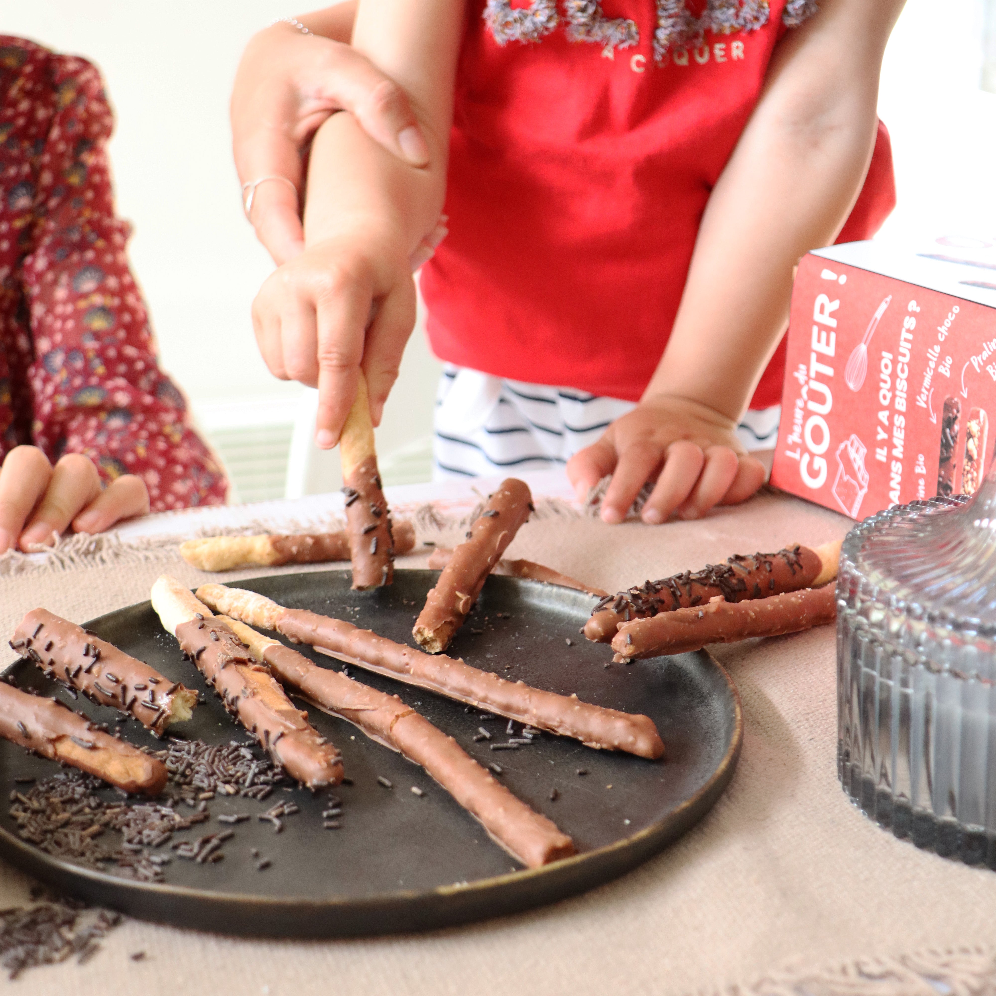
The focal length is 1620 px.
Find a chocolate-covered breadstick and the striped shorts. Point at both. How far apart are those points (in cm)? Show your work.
Chocolate-covered breadstick: pixel (444, 672), depth ≈ 52.1 cm
Striped shorts: pixel (534, 423), depth ≈ 88.7 cm
Gap across the image ≈ 10.3 cm
Depth gap = 88.7 - 52.1 = 36.6 cm
Straight-line distance = sqrt(gap across the image^2 + depth gap^2) = sqrt(10.3^2 + 36.6^2) = 38.0 cm
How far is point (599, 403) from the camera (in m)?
0.86
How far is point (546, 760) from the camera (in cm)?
49.5
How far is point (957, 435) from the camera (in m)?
0.59
